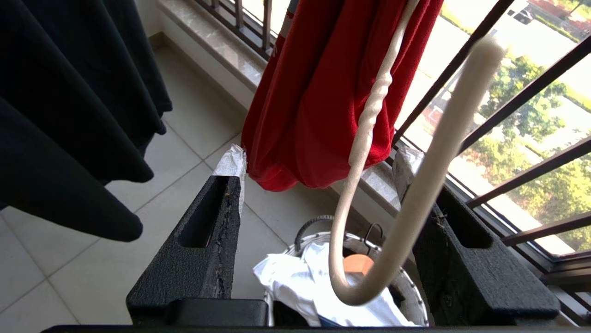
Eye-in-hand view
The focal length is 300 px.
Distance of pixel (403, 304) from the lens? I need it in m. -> about 0.638 m
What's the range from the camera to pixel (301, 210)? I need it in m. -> about 1.122 m
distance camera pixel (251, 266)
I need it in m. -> about 1.022 m
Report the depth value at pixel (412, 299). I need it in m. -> about 0.619 m
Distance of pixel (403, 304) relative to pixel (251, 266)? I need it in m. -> about 0.546 m
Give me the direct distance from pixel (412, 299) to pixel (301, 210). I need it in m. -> about 0.563 m
